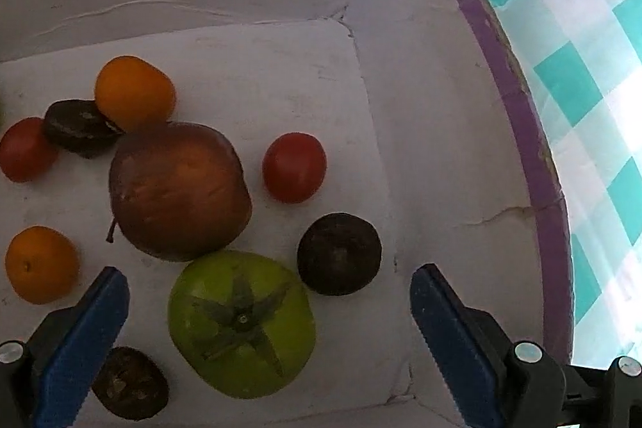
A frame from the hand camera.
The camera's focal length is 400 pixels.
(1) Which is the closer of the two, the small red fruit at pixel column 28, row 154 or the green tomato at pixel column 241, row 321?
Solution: green tomato
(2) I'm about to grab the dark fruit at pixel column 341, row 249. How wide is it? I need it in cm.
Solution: 4.0
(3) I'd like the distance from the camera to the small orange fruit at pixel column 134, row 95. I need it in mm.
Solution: 192
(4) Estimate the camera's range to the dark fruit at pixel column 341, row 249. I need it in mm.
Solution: 175
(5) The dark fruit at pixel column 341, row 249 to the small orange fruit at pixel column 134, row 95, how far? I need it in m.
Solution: 0.127
